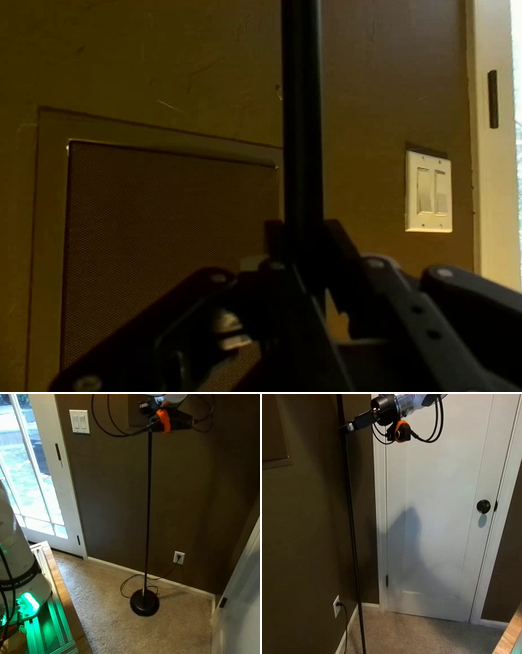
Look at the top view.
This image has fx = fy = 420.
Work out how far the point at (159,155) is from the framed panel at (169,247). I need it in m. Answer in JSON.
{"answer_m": 0.082}
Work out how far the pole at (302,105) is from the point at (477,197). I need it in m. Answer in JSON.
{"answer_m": 0.683}
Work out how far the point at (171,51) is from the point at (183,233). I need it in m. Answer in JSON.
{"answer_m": 0.166}
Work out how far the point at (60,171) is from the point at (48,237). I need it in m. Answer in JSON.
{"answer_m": 0.050}
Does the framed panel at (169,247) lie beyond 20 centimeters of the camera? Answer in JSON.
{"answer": true}
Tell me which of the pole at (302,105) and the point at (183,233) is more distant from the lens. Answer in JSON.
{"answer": "point at (183,233)"}
